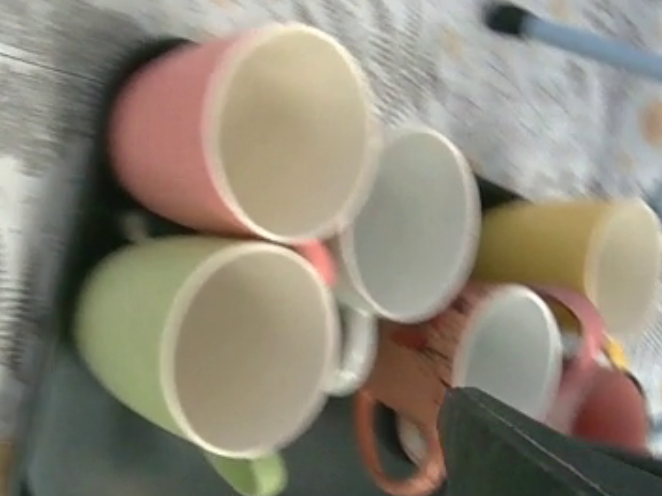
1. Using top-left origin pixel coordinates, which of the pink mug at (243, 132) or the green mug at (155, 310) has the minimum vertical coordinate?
the pink mug
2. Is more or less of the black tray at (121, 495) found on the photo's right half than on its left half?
less
